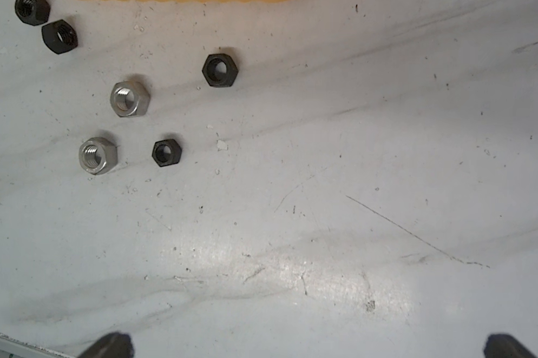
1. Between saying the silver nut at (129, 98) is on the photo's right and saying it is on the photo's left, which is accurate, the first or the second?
the second
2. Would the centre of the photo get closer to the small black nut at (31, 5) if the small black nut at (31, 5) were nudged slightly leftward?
no
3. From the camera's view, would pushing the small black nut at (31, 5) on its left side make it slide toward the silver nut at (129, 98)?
yes
